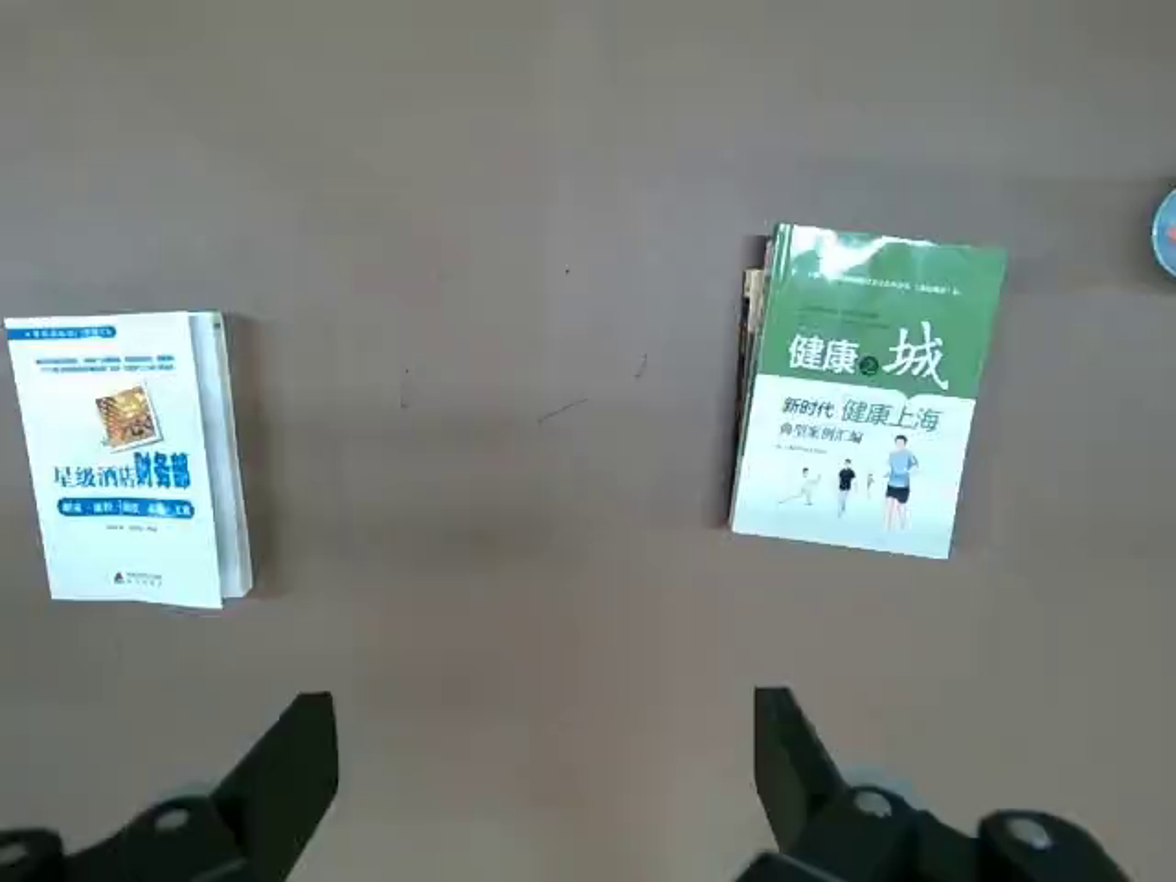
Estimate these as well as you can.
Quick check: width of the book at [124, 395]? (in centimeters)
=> 16.1
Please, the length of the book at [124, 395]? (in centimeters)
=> 23.1
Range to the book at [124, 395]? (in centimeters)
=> 56.1
